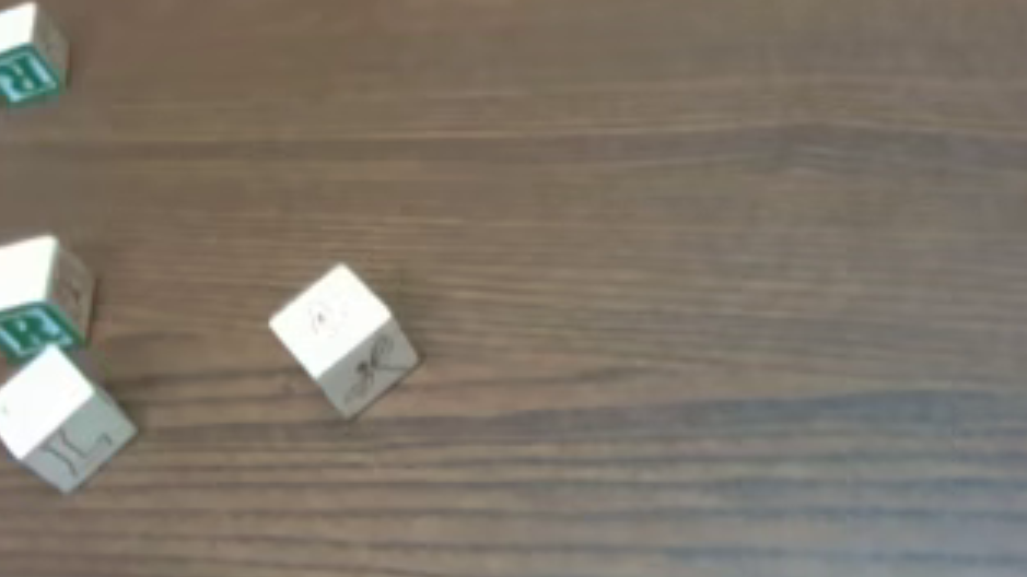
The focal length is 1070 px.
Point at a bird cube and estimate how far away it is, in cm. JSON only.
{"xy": [339, 329], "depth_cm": 32.6}
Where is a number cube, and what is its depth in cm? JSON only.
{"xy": [31, 299], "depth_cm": 36.9}
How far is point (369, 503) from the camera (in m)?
0.323
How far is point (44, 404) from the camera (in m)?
0.340
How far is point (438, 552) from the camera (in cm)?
30.7
